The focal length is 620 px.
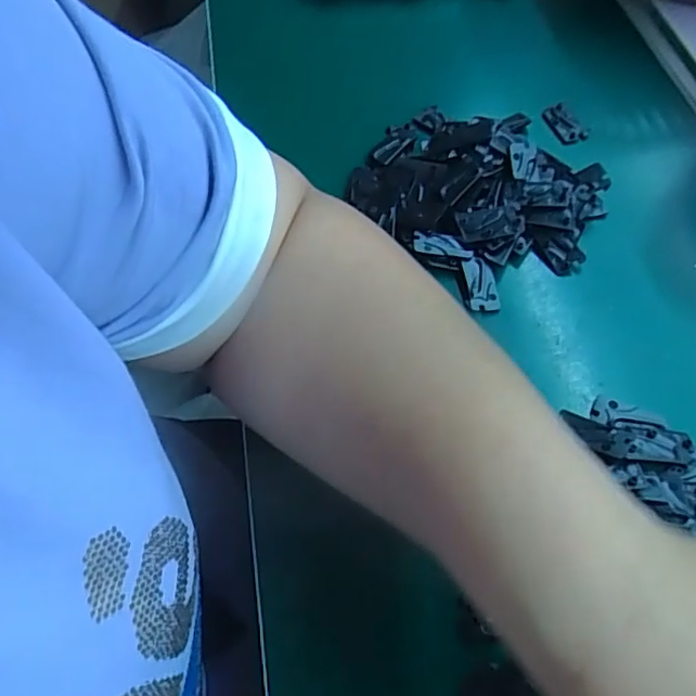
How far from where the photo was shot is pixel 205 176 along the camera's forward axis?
0.20 meters

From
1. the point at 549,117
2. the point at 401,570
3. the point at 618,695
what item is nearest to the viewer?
the point at 618,695

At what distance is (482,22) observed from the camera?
1.601ft

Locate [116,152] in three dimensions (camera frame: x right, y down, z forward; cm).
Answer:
(-6.3, -5.4, 17.0)

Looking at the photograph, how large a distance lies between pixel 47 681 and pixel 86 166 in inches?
5.16

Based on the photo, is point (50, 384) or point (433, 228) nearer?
point (50, 384)

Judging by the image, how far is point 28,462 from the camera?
152 millimetres

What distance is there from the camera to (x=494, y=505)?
169 mm

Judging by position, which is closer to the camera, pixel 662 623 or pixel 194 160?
pixel 662 623

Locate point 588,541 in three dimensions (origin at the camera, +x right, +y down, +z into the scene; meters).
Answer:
(0.061, 0.049, 0.157)

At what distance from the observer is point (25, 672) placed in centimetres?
14.9

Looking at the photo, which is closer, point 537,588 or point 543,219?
point 537,588

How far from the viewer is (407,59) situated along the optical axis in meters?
0.53

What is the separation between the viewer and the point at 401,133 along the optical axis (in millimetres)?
388

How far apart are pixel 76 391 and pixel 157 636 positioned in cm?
8.0

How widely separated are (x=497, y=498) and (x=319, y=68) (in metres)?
0.48

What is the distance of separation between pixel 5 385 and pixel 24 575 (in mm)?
47

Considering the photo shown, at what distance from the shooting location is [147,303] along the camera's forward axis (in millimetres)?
197

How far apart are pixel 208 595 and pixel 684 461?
0.748ft

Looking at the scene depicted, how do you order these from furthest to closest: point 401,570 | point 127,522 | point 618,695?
point 401,570, point 127,522, point 618,695

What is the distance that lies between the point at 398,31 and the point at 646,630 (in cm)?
48.3

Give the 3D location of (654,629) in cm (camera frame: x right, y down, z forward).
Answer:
(7.2, 6.6, 14.7)

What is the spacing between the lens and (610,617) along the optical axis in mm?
149
